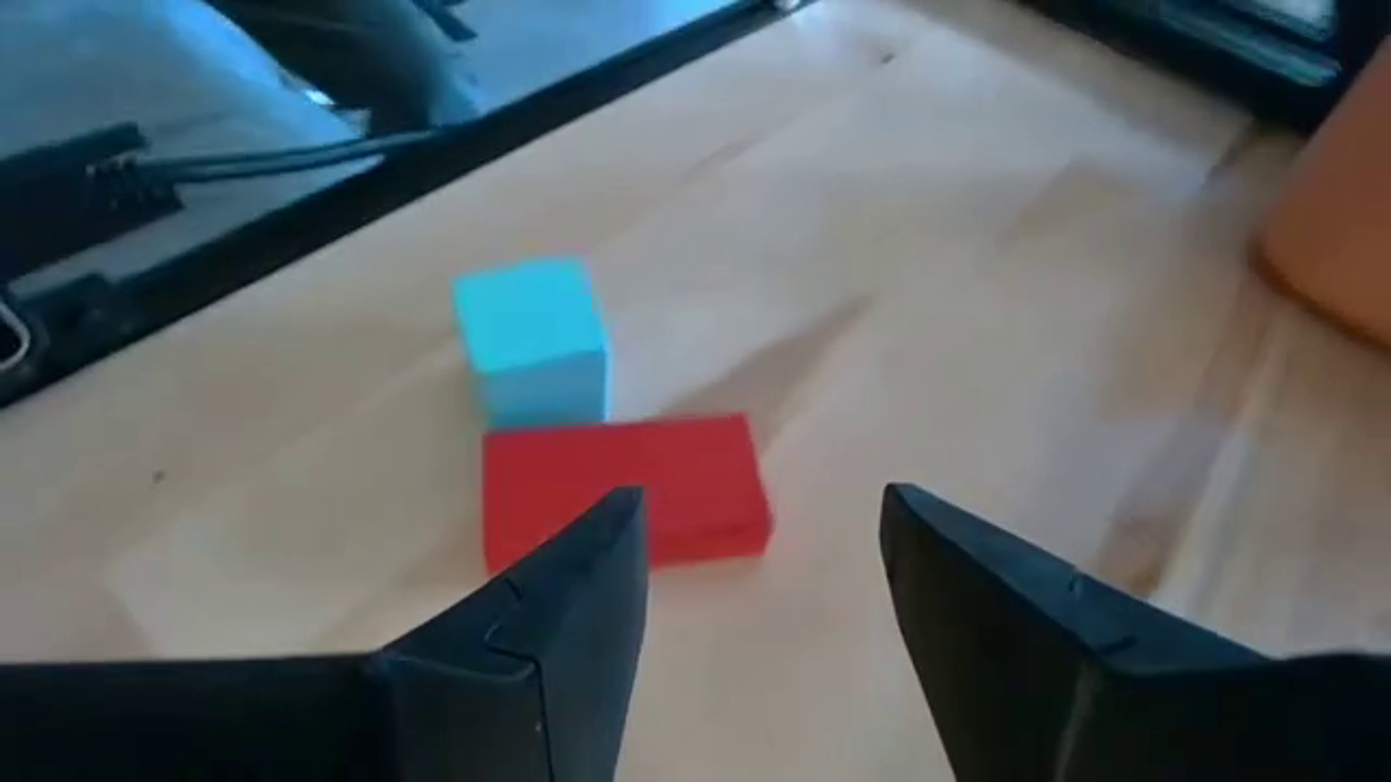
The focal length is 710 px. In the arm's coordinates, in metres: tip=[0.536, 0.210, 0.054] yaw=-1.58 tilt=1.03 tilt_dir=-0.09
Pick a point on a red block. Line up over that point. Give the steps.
Red block: pixel (553, 468)
Spot straight below the gripper: (722, 633)
Error right in the picture: about -0.039 m
Error up in the picture: about 0.028 m
Picture right, in the arm's axes = (cos(yaw), sin(yaw)) = (cos(-1.58), sin(-1.58)) = (-0.009, -1.000)
Picture up, in the arm's axes = (-sin(yaw), cos(yaw)) = (1.000, -0.009)
Move = error right * picture right + error up * picture up = -0.039 * (-0.009, -1.000) + 0.028 * (1.000, -0.009) = (0.028, 0.039) m
Target = tip + move = (0.536, 0.210) + (0.028, 0.039) = (0.564, 0.249) m
Length of the move = sqrt(0.028^2 + 0.039^2) = 0.048 m
Lined up before moving (within 0.02 m)? 0.048 >= 0.02, so no
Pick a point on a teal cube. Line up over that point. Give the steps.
Teal cube: pixel (524, 305)
Spot straight below the gripper: (722, 633)
Error right in the picture: about -0.049 m
Error up in the picture: about 0.059 m
Picture right, in the arm's axes = (cos(yaw), sin(yaw)) = (cos(-1.58), sin(-1.58)) = (-0.009, -1.000)
Picture up, in the arm's axes = (-sin(yaw), cos(yaw)) = (1.000, -0.009)
Move = error right * picture right + error up * picture up = -0.049 * (-0.009, -1.000) + 0.059 * (1.000, -0.009) = (0.059, 0.048) m
Target = tip + move = (0.536, 0.210) + (0.059, 0.048) = (0.595, 0.258) m
Length of the move = sqrt(0.059^2 + 0.048^2) = 0.076 m
Lined up before moving (within 0.02 m)? 0.076 >= 0.02, so no
